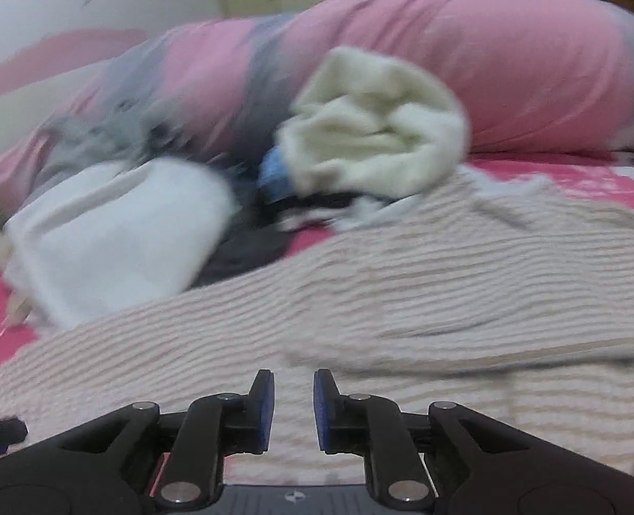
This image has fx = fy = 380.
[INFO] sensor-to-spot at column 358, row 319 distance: 0.31 m
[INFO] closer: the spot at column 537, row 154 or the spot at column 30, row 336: The spot at column 30, row 336
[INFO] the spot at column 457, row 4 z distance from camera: 0.45 m
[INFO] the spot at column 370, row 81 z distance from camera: 0.44 m
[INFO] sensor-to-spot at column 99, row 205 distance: 0.43 m
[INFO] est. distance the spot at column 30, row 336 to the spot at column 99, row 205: 0.20 m
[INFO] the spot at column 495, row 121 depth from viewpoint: 0.52 m
